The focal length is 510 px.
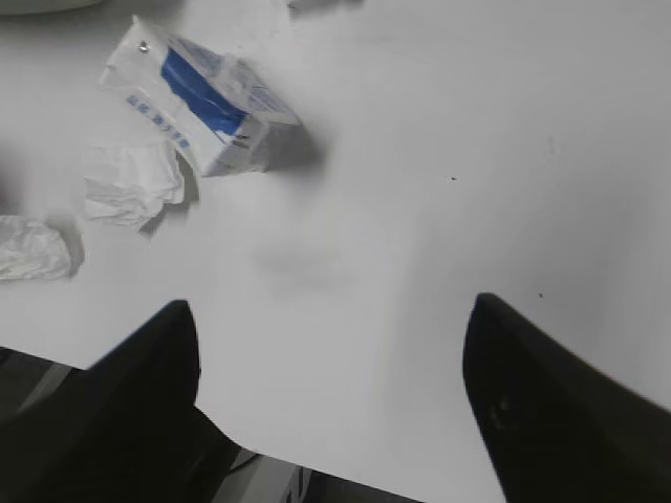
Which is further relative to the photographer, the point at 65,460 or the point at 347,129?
the point at 347,129

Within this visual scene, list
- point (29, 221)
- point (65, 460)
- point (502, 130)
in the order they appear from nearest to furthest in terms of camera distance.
point (65, 460)
point (502, 130)
point (29, 221)

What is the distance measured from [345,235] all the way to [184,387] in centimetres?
22.0

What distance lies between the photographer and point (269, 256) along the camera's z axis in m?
0.34

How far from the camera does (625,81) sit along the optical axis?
0.943 feet

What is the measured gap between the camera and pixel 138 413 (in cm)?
8.9

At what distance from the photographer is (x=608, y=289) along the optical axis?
307mm

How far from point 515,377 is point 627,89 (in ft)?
0.84

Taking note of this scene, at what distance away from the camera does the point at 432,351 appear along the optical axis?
330 mm

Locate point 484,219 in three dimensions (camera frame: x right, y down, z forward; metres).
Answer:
(0.089, -0.008, 0.311)

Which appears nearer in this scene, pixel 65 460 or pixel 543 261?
pixel 65 460

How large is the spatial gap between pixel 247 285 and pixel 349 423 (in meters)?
0.12

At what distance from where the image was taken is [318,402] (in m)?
0.35

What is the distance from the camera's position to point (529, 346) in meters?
0.09

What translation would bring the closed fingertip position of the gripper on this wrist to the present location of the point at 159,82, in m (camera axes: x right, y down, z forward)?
(-0.074, -0.089, 0.098)

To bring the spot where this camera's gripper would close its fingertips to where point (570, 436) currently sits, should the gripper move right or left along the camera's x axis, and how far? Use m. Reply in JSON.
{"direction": "right", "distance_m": 0.034}

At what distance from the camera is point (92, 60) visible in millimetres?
332

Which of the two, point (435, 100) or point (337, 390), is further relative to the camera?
point (337, 390)

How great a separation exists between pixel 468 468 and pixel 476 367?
10.43 inches

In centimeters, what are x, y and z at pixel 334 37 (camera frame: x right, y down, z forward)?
(-0.2, -11.6, 30.7)

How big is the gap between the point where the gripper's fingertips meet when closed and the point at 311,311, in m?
0.22

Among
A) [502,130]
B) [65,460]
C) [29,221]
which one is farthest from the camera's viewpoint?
[29,221]

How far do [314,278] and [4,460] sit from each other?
27.2cm

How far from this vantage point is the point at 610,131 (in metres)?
0.29

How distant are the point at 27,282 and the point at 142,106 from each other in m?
0.21

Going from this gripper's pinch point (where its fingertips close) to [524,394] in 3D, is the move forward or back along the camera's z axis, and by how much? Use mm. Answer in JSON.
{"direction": "back", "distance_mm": 31}

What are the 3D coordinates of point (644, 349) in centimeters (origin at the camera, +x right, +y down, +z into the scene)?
(18.3, 7.0, 31.0)
